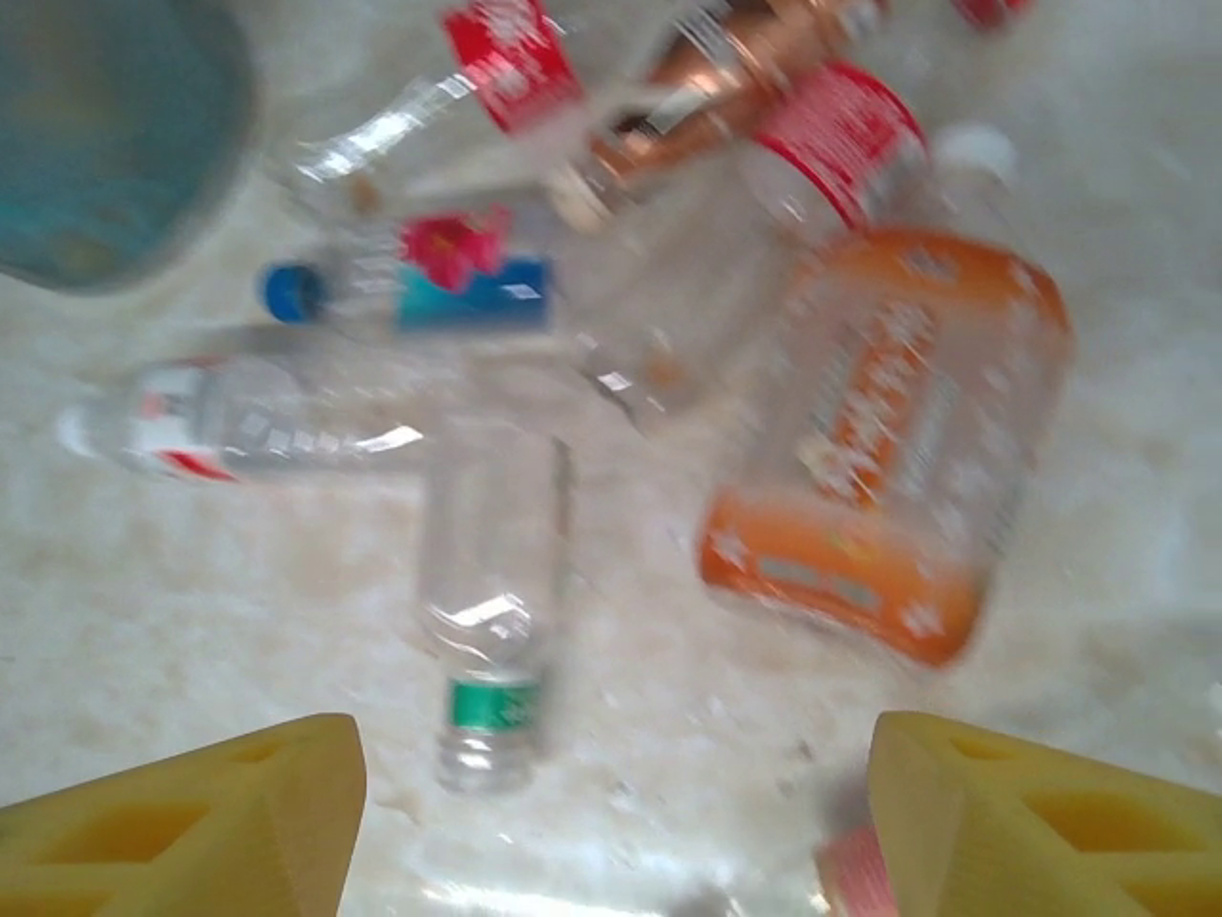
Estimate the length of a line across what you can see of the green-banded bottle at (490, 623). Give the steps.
Physical size: about 15.2 cm
Endpoints: (482, 787), (500, 424)
Apparent size = sqrt((500 - 482)^2 + (787 - 424)^2) = 363 px
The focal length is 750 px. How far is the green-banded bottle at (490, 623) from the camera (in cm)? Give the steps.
Depth = focal length * physical size / apparent size = 750 * 15.2 / 363 = 31.4 cm
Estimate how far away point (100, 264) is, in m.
0.43
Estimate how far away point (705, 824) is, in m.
0.32
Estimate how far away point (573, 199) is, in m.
0.35
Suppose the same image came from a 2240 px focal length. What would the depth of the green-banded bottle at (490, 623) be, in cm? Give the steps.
Depth = focal length * physical size / apparent size = 2240 * 15.2 / 363 = 93.8 cm
